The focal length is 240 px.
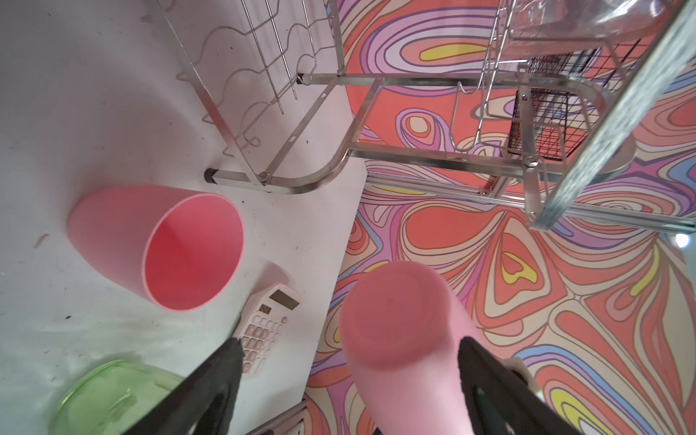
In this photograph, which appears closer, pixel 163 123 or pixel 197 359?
pixel 163 123

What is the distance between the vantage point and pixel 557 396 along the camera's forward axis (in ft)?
1.97

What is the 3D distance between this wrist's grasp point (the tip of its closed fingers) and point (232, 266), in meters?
0.15

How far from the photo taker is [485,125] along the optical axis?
63.5 centimetres

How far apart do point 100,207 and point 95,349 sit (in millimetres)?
128

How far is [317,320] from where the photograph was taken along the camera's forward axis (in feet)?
2.23

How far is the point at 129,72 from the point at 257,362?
0.40 metres

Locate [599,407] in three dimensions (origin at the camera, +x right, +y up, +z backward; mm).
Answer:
(593, -431, -577)

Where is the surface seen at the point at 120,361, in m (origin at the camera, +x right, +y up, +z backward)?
(-0.213, -0.128, -0.225)

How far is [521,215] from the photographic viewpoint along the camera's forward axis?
804 mm

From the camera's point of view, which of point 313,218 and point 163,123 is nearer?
point 163,123

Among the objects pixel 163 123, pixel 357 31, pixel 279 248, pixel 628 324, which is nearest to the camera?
pixel 163 123

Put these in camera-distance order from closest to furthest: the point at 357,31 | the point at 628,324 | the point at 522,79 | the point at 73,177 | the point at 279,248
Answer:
the point at 73,177, the point at 522,79, the point at 279,248, the point at 357,31, the point at 628,324

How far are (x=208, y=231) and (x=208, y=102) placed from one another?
0.10 m

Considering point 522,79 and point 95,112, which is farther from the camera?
point 522,79

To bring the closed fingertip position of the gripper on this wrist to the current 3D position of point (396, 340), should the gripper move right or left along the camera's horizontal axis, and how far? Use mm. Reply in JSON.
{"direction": "right", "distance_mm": 21}

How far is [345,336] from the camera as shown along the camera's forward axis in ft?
0.39

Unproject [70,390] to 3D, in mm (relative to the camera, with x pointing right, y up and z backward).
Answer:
(-227, -134, -197)

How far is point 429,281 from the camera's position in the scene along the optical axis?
11.9cm

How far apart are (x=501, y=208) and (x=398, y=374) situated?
0.88 metres

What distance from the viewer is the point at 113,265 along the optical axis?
0.15 metres

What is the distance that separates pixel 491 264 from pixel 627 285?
33.6 centimetres

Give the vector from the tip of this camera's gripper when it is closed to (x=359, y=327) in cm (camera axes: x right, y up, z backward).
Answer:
(0.6, 0.0, -2.3)

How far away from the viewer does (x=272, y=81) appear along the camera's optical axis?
0.35m

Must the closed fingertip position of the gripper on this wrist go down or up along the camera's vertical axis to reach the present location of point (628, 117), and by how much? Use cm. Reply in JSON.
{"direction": "up", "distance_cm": 9.1}

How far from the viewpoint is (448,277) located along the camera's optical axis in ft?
2.53

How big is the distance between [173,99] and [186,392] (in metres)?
0.26
